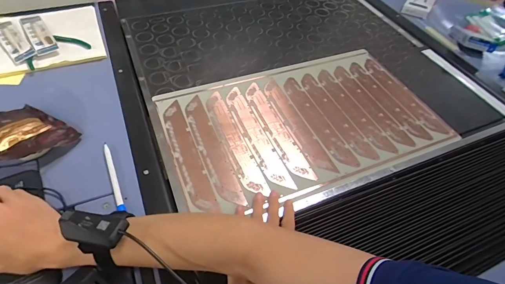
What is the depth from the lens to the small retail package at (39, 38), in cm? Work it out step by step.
Edge pixels: (29, 17), (48, 53)
Physical span across the line of sight ≈ 9.4 cm
Span in pixels = sqrt((48 - 29)^2 + (53 - 17)^2) = 41 px
Focal length ≈ 300 px
Distance = focal length * physical span / span in pixels = 300 * 9.4 / 41 = 68.8 cm
